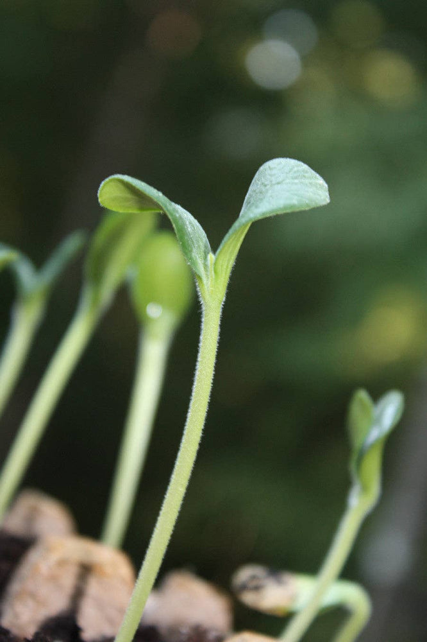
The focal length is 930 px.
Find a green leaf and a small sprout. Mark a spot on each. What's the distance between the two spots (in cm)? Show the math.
Green leaf: at (272, 202), depth ~ 12.9 cm
Small sprout: at (155, 342), depth ~ 20.0 cm
Offset across the image ~ 2.9 cm
Depth offset = 20.0 - 12.9 = 7.1 cm
Total distance = sqrt(offset across the image**2 + depth offset**2) = sqrt(2.9**2 + 7.1**2) = 7.7 cm
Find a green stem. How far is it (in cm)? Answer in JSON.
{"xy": [136, 434], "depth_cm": 19.5}
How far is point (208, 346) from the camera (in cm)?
13.5
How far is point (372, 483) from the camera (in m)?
0.163
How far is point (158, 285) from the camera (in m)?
0.199
